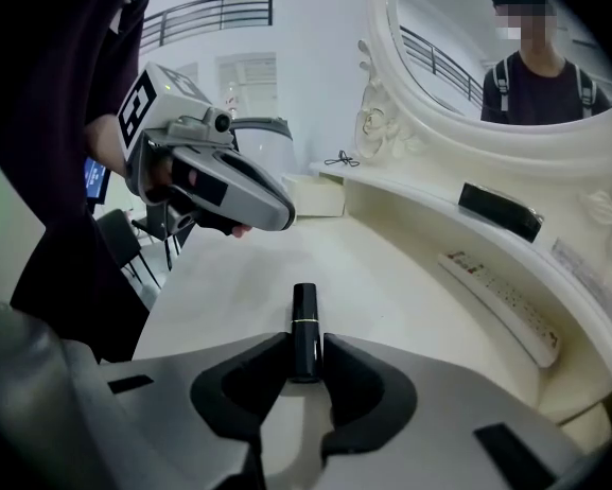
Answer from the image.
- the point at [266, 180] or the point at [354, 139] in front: The point at [266, 180]
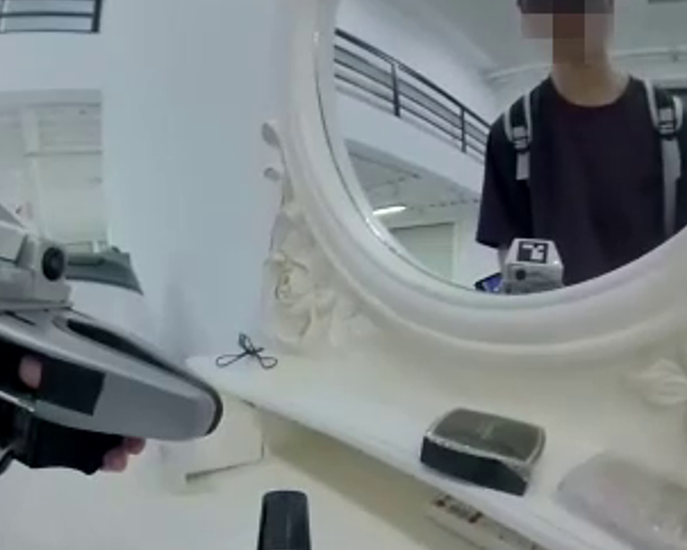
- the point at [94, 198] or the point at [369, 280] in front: The point at [369, 280]
